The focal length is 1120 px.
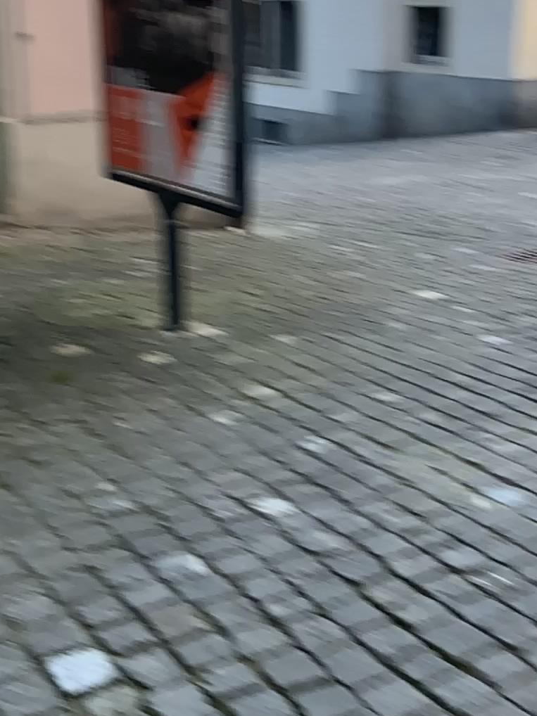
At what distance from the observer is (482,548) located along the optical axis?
8.44 ft

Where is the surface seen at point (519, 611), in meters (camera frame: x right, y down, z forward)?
(0.51, 0.51, 2.32)

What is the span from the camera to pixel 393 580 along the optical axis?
7.94 ft

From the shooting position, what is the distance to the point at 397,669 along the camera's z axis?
2107 millimetres

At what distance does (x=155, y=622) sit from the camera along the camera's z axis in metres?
2.22

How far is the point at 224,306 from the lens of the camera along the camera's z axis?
4.50 metres

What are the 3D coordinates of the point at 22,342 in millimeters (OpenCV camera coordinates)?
(-843, -53, 3875)

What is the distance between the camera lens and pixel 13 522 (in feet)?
8.52

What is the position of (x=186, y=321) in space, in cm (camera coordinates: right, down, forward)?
(-31, -14, 424)

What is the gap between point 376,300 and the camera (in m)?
4.71

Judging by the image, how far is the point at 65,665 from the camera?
6.83ft

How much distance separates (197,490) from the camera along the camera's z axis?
110 inches
